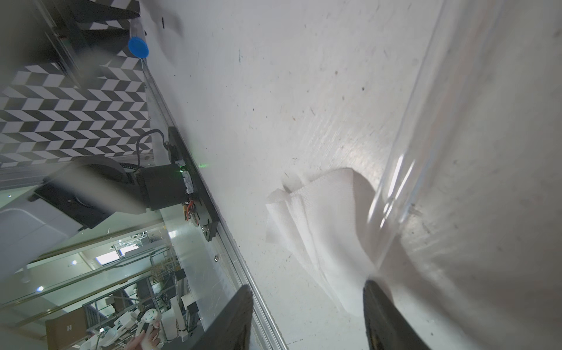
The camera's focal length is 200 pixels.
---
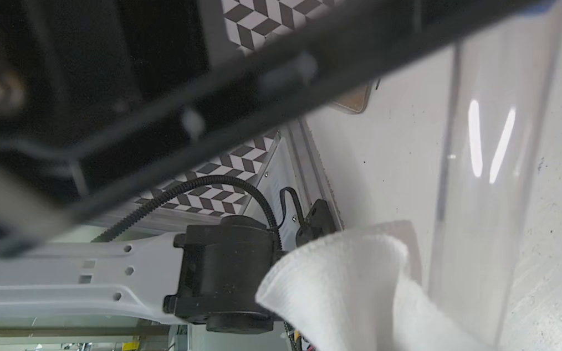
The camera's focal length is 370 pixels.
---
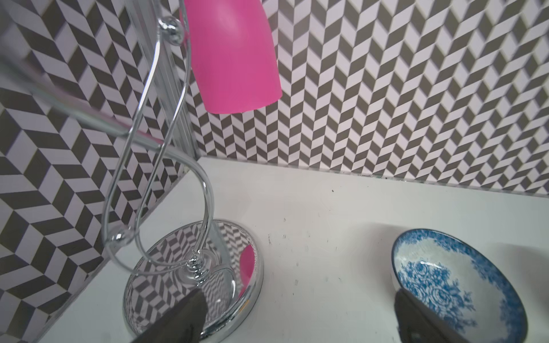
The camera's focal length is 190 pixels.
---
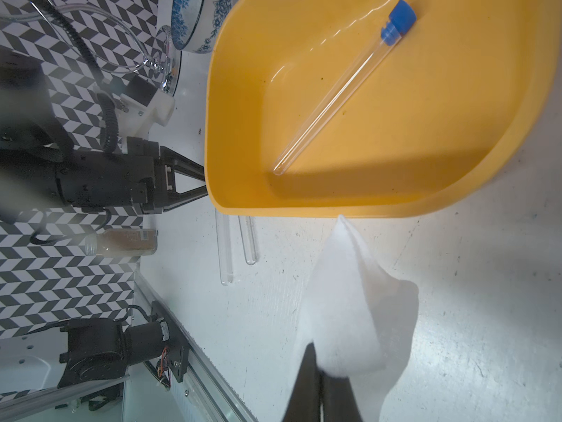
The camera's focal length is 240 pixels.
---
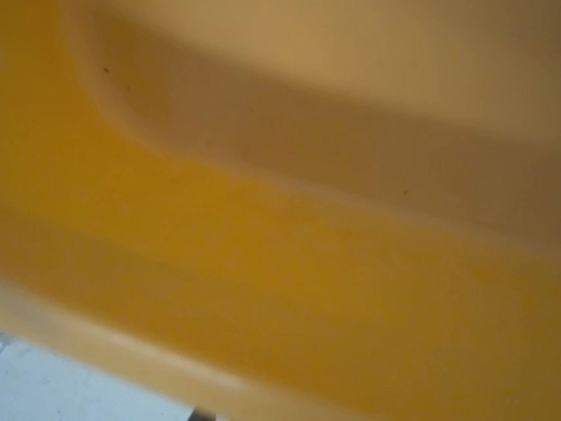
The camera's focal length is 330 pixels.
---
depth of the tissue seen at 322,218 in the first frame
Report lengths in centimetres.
Around 11.9 centimetres.
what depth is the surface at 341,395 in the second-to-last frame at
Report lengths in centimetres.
Around 6.0 centimetres.
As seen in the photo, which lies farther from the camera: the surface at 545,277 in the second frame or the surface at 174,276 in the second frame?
The surface at 174,276 in the second frame.
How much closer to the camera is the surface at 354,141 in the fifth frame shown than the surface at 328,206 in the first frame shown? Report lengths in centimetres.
2.6 centimetres.
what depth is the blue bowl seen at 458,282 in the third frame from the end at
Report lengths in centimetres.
Around 22.3 centimetres.
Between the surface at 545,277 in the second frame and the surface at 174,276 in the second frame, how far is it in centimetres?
Around 25.9 centimetres.
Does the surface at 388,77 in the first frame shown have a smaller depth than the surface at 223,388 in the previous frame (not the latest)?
Yes.
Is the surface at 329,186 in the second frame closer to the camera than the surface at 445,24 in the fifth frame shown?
No.
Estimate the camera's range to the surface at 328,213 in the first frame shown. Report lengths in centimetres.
Around 11.5 centimetres.
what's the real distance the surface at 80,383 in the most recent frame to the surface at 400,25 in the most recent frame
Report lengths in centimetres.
Around 14.6 centimetres.
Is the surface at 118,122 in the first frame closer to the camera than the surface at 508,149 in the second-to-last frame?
No.
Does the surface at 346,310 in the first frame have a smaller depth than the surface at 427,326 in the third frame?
No.
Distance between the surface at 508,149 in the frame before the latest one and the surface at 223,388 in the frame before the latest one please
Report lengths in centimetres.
Around 37.4 centimetres.
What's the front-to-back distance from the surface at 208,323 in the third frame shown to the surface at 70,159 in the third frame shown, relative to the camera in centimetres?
Around 5.6 centimetres.
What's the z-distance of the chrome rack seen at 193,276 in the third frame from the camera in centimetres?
Around 22.6 centimetres.
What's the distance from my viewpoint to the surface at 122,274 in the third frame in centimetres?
Around 24.6 centimetres.
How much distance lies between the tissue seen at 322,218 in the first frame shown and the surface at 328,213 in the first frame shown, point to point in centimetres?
Around 0.6 centimetres.
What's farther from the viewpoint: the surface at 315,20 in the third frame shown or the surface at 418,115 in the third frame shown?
The surface at 418,115 in the third frame shown.
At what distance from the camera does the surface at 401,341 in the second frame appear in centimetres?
Around 9.5 centimetres.
